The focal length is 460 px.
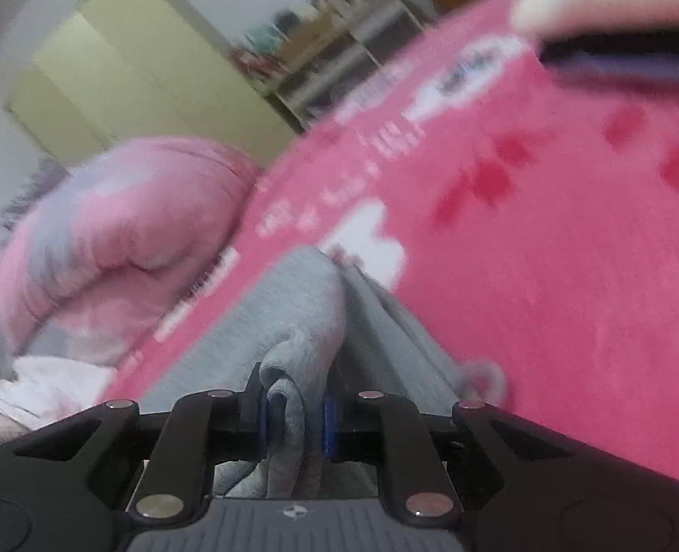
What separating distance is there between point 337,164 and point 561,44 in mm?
431

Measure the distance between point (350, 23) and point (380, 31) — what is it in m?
0.14

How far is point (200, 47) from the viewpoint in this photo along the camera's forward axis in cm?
189.9

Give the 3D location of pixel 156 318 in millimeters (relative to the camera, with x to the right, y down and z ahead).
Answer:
(-336, 80, 800)

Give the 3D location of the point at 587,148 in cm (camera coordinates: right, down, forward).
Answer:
(18.6, -9.2, 29.8)

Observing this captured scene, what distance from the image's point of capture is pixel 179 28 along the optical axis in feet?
6.07

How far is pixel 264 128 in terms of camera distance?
207.6cm

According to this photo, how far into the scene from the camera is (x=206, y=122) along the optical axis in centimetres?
205.1

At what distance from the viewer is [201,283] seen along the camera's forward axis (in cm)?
78.8

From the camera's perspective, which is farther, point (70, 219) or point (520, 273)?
point (70, 219)

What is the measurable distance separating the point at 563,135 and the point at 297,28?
1.95m

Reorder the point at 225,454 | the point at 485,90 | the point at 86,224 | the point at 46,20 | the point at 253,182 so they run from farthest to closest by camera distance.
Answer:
1. the point at 46,20
2. the point at 253,182
3. the point at 86,224
4. the point at 485,90
5. the point at 225,454

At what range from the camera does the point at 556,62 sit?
0.36 m

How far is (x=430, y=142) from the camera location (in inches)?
20.30

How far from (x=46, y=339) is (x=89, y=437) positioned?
36.03 inches

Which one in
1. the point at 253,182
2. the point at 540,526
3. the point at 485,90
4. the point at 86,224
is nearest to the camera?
the point at 540,526

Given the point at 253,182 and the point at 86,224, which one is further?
the point at 253,182

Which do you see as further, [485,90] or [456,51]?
[456,51]

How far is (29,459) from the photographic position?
58 millimetres

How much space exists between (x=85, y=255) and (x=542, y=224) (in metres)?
0.73

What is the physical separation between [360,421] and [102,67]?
93.09 inches

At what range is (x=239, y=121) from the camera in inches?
80.99

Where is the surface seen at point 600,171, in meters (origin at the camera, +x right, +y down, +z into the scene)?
(0.178, -0.068, 0.270)
